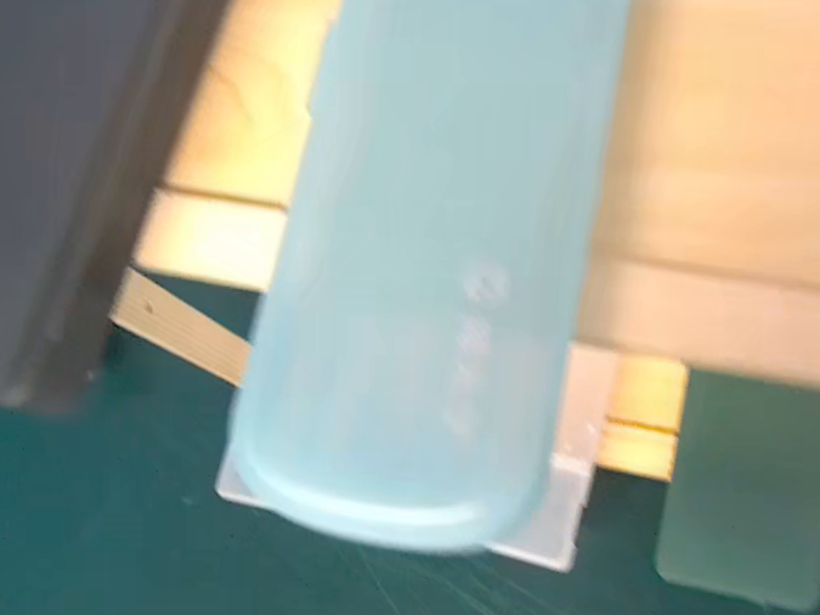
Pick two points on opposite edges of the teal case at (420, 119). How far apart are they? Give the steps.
Real size: about 7.7 cm
Edge pixels: (311, 99), (604, 155)
Size in the image = sqrt((604 - 311)^2 + (155 - 99)^2) = 298 px
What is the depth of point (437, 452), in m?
0.182
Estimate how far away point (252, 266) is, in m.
0.218
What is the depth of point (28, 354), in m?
0.198
